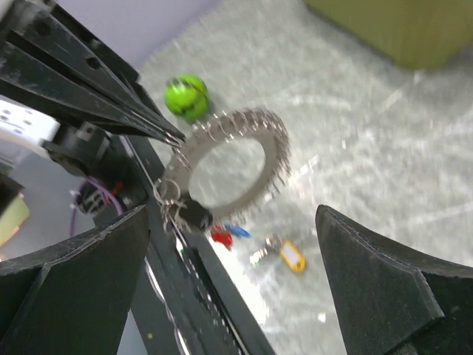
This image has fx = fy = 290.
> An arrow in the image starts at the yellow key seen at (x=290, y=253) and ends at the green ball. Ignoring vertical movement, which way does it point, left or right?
Left.
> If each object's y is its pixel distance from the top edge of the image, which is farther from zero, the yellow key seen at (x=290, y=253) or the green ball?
The yellow key.
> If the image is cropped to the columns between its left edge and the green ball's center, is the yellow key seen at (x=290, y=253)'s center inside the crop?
No.
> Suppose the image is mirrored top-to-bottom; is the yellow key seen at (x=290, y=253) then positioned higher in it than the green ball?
Yes.
